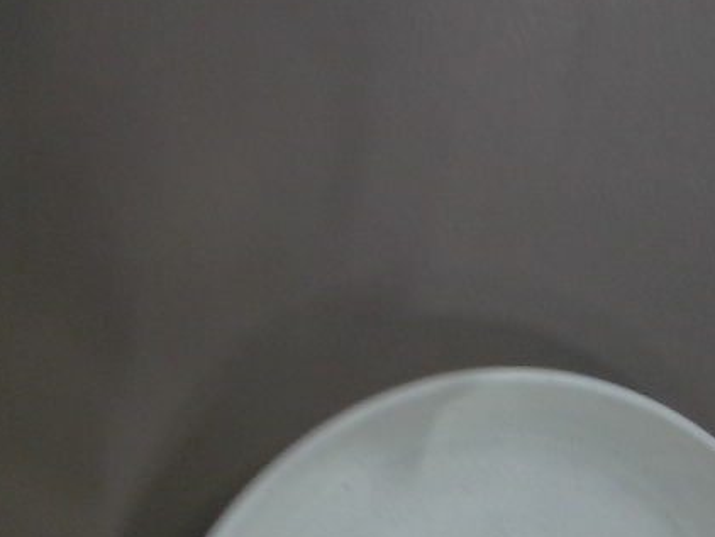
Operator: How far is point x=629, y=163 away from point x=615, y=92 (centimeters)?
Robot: 2.3 centimeters.
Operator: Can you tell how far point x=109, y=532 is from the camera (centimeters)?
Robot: 20.8 centimeters.
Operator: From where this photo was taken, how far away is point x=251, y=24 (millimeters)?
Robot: 226 millimeters.
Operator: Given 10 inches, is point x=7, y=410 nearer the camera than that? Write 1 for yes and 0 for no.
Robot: 1
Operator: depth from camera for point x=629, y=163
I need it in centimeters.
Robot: 24.2 centimeters.
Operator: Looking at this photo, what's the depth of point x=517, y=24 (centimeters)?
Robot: 24.0 centimeters.
